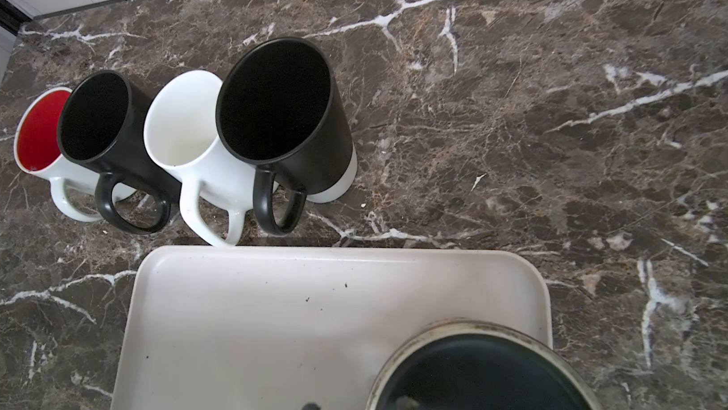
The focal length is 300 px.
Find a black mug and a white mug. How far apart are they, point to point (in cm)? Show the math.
Black mug: pixel (100, 125), depth ≈ 28.8 cm
White mug: pixel (41, 161), depth ≈ 30.3 cm
Gap in the image plane ≈ 7.8 cm
Depth gap = 30.3 - 28.8 = 1.5 cm
Distance = sqrt(gap in the image plane^2 + depth gap^2) = sqrt(7.8^2 + 1.5^2) = 7.9 cm
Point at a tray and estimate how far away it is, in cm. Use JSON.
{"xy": [261, 330], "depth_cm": 27.8}
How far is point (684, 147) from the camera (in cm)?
22.6
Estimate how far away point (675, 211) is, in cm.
21.9
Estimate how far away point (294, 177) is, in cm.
21.9
